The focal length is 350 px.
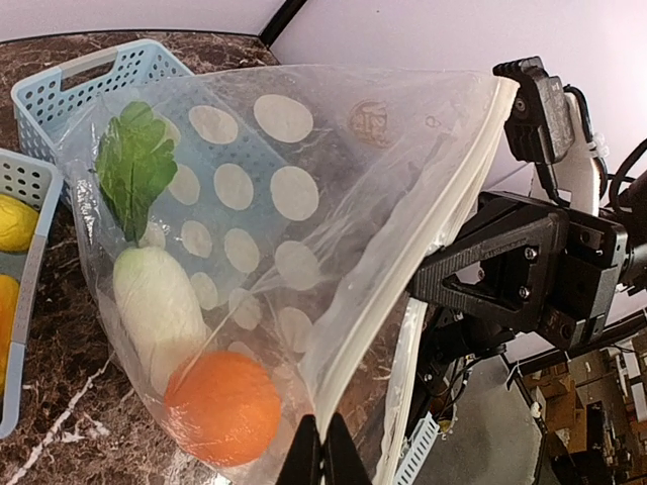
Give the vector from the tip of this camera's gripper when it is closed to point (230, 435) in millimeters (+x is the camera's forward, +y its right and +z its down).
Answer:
(81, -50, 55)

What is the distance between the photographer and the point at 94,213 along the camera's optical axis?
0.829ft

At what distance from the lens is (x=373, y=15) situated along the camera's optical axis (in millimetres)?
619

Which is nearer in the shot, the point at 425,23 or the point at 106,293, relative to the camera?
the point at 106,293

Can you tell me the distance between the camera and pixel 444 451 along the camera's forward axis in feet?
1.496

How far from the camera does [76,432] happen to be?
21.1cm

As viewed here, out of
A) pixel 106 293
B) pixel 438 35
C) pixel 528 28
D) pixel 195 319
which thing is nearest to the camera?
pixel 195 319

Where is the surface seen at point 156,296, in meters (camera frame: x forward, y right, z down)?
(0.212, -0.105, 0.035)

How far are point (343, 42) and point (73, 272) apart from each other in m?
0.690

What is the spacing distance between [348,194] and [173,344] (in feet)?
0.471

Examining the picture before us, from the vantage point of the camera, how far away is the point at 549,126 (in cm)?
13.2

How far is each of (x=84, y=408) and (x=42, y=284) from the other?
0.117m

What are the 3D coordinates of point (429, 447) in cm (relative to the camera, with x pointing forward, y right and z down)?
(44.0, 17.2, 30.5)

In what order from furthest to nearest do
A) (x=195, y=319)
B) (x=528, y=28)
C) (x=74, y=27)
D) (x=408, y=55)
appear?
(x=408, y=55) > (x=528, y=28) > (x=74, y=27) > (x=195, y=319)

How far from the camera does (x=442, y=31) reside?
0.559 m

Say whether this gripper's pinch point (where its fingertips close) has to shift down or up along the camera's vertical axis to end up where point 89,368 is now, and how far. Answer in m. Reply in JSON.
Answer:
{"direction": "down", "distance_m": 0.054}

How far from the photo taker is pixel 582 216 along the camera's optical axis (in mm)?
141

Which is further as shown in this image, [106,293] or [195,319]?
[106,293]

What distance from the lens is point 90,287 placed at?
0.266 meters

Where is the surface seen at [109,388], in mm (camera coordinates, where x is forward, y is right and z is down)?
(248, -179, 126)

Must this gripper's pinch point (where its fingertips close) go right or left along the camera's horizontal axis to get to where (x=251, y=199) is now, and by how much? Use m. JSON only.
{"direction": "left", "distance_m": 0.040}

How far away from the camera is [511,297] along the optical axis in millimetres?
161

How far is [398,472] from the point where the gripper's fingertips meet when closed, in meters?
0.401

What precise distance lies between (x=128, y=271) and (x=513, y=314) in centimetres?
23.8

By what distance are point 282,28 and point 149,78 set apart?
0.487 metres

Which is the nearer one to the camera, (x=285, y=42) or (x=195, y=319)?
(x=195, y=319)

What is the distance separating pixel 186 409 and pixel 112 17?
598 millimetres
